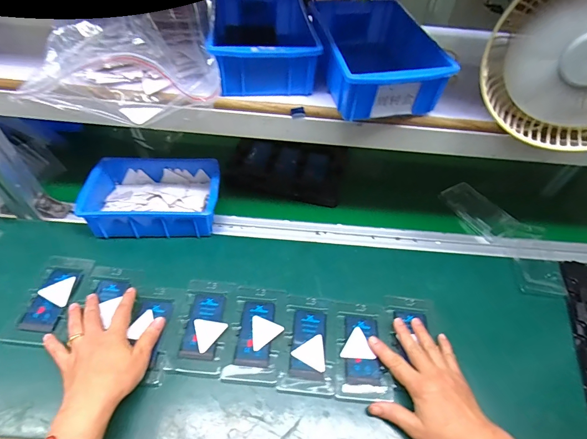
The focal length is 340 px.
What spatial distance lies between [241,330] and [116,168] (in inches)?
14.17

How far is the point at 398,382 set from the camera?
1.398 feet

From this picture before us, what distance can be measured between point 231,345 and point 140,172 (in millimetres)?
352

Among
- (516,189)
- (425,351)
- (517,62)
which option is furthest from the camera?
(516,189)

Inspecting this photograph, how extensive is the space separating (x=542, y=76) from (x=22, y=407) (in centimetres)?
70.2

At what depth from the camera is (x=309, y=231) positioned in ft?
1.937

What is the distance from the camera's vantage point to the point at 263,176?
24.06 inches

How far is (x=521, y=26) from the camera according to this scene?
365 mm

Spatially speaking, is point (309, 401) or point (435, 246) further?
point (435, 246)

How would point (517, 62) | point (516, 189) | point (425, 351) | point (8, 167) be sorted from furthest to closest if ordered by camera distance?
1. point (516, 189)
2. point (8, 167)
3. point (425, 351)
4. point (517, 62)

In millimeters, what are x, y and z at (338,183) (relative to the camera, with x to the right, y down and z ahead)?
(96, -76, 709)

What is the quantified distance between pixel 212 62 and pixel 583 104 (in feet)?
1.368

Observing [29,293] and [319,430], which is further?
[29,293]

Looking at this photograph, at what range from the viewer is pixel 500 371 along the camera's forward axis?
472mm

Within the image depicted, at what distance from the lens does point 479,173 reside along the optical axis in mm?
886

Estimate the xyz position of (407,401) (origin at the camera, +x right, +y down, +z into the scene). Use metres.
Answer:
(0.138, 0.220, 0.412)

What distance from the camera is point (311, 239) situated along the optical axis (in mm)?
586

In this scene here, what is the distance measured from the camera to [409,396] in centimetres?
41.3

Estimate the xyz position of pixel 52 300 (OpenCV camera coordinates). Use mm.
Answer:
(-333, 111, 478)

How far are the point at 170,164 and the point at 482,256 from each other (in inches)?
21.95

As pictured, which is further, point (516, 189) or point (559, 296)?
point (516, 189)

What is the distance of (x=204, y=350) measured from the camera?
1.462 feet

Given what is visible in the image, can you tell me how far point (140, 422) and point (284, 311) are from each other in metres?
0.211
